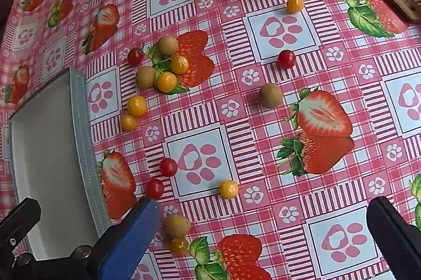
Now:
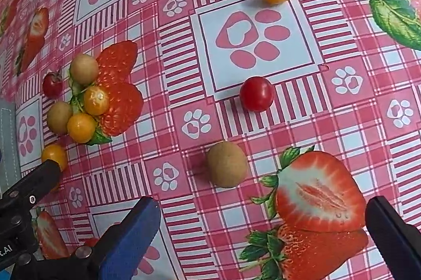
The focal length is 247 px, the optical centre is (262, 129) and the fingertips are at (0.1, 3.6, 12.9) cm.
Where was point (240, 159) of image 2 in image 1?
[279, 93]
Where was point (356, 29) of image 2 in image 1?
[340, 26]
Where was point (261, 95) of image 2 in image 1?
[289, 59]
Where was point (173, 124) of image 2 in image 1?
[235, 78]
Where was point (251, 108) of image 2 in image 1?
[284, 66]
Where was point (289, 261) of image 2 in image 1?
[307, 157]
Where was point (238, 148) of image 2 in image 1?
[277, 86]
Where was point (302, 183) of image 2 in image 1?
[312, 107]
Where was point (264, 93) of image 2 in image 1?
[291, 58]
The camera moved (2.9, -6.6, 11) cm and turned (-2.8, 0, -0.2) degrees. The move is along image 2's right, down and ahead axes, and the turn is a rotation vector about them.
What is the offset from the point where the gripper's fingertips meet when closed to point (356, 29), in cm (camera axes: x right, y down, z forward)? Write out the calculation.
Same point in image 1: (340, 26)
Lens distortion: too large to triangulate
Estimated depth ≈ 14.7 cm
Right of the camera ≈ 6.3 cm
Down from the camera ≈ -6.7 cm
From the fingertips = (right, down, depth) - fingertips = (6.3, -6.7, 14.7) - (0.1, 3.6, 12.9) = (6.2, -10.3, 1.8) cm
Would the fingertips close on that exact spot? no
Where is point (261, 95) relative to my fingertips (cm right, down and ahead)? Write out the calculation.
Same point in image 1: (289, 59)
Lens distortion: too large to triangulate
Estimated depth ≈ 13.4 cm
Right of the camera = (x - centre x) × depth / focal length = (261 - 262) × 13.4 / 247 = -0.1 cm
Down from the camera = (y - centre y) × depth / focal length = (95 - 129) × 13.4 / 247 = -1.8 cm
From the fingertips = (right, down, depth) - fingertips = (-0.1, -1.8, 13.4) - (0.1, 3.6, 12.9) = (-0.2, -5.4, 0.5) cm
Would the fingertips close on that exact spot? no
